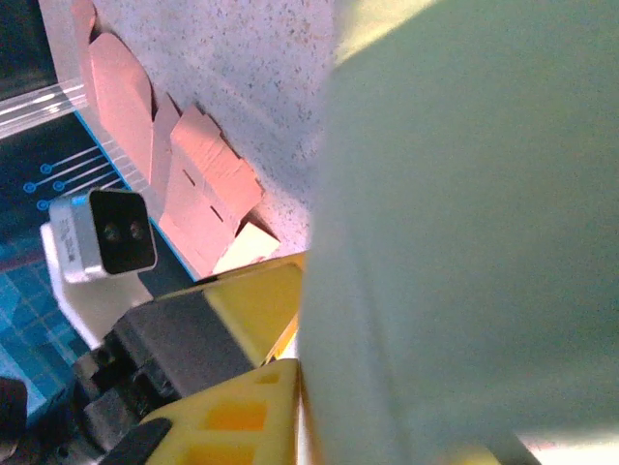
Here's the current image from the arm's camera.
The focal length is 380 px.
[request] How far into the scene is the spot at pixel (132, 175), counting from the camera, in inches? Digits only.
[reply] 24.0
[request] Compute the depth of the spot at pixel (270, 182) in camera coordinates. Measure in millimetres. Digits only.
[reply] 292
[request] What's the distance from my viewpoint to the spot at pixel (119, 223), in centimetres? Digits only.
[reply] 18.8
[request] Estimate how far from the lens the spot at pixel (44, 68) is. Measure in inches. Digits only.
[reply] 24.2
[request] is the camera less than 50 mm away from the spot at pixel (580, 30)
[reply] no
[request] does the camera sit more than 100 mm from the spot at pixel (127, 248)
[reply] yes
